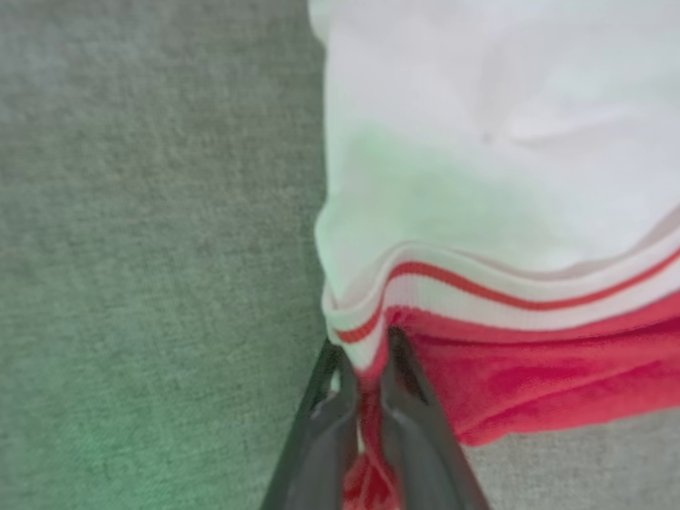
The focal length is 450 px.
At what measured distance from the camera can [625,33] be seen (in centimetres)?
8.2

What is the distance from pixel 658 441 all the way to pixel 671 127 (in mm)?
83

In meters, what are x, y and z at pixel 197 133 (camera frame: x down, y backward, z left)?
(-0.023, -0.087, 0.027)

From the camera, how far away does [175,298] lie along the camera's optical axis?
9.2 centimetres

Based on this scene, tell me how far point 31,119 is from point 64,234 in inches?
0.84

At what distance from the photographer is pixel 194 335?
3.68 inches

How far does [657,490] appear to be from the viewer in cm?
11.9

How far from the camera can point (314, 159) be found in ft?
0.29

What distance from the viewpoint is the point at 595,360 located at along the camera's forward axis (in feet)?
0.32

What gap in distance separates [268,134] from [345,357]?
0.05 m

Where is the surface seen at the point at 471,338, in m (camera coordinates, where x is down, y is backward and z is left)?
(0.018, -0.094, -0.028)

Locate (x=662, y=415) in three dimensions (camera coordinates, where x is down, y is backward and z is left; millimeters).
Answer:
(43, -110, -85)

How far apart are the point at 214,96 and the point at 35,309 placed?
5.4 centimetres

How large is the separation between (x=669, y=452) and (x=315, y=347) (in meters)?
0.10

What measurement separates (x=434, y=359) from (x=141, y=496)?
7.1 cm

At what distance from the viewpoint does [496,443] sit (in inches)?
4.09

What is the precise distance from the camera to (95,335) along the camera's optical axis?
0.300 ft

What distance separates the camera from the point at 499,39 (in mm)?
78
